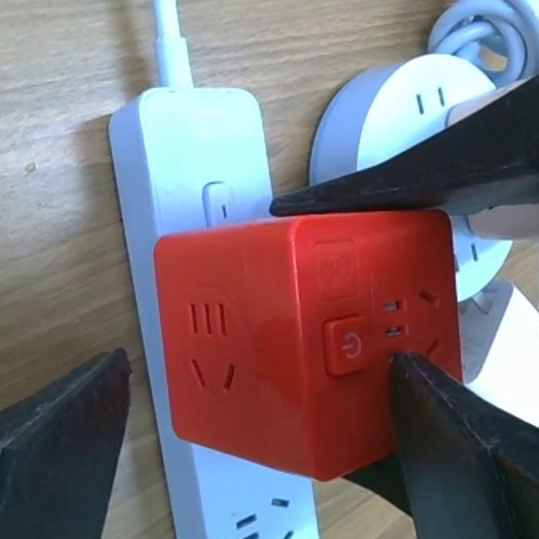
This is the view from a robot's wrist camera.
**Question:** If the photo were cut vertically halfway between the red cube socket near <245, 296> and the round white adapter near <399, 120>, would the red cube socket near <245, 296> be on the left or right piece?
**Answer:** left

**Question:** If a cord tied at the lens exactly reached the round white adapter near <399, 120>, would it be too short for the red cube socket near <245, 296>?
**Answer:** no

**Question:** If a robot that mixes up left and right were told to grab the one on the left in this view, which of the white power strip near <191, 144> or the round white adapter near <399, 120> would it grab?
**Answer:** the round white adapter

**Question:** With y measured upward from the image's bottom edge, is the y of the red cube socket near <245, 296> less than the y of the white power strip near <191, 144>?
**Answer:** yes

